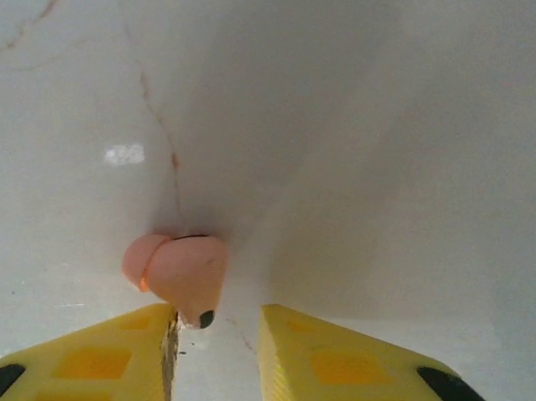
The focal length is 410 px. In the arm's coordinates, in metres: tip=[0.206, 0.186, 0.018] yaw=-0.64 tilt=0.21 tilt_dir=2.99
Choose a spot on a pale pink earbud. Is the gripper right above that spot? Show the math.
Pale pink earbud: at (184, 268)
Where the gripper would land: (223, 300)
Offset right in the picture: about -0.007 m
Offset up in the picture: about 0.021 m
Picture right, in the arm's axes = (cos(yaw), sin(yaw)) = (cos(-0.64), sin(-0.64)) = (0.802, -0.597)
Picture up, in the arm's axes = (-sin(yaw), cos(yaw)) = (0.597, 0.802)
Move = offset right * picture right + offset up * picture up = -0.007 * (0.802, -0.597) + 0.021 * (0.597, 0.802) = (0.007, 0.021) m
Goal = tip + move = (0.206, 0.186) + (0.007, 0.021) = (0.213, 0.207) m
Length of the move = sqrt(0.007^2 + 0.021^2) = 0.022 m
Lined up (within 0.02 m)? 0.022 >= 0.02, so no
